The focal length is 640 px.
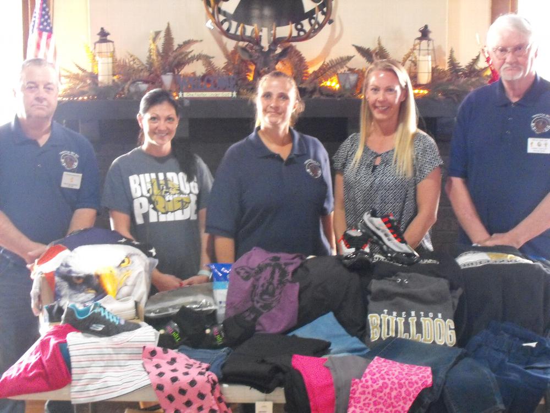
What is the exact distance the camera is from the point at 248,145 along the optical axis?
9.45 ft

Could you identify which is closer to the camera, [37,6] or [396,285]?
[396,285]

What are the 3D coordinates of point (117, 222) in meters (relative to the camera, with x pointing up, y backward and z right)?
(-0.07, -2.93, -0.72)

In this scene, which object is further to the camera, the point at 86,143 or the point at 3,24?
the point at 3,24

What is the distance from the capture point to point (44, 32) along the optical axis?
412 centimetres

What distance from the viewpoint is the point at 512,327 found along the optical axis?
2.20 meters

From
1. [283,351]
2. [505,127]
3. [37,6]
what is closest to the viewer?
[283,351]

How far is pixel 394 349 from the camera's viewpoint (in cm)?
210

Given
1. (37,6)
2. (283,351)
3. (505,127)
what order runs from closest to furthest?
(283,351) → (505,127) → (37,6)

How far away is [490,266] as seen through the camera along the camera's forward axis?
2332mm

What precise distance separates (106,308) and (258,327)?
534 mm

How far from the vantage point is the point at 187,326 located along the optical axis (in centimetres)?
219

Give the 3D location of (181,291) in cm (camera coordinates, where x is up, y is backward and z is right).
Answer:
(-33, -246, -36)

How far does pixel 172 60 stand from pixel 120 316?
2.46 meters

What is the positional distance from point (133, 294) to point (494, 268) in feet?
4.35

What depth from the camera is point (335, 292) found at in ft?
7.51

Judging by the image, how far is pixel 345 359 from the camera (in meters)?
2.04

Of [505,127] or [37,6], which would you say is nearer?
[505,127]

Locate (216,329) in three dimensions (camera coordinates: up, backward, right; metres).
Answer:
(-0.42, -2.20, -0.20)

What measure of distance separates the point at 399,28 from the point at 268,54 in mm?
1035

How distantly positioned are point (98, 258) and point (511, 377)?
1490mm

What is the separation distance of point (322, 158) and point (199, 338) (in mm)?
1129

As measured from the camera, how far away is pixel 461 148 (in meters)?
2.86
